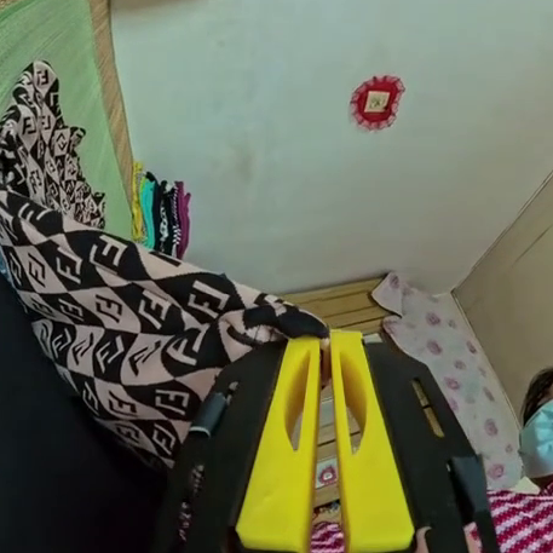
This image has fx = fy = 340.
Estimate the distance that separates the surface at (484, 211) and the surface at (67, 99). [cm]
273
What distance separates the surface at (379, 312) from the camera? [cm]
247
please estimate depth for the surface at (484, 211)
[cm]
237
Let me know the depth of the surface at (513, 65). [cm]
137
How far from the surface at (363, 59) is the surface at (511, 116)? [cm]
109
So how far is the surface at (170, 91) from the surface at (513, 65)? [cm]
170
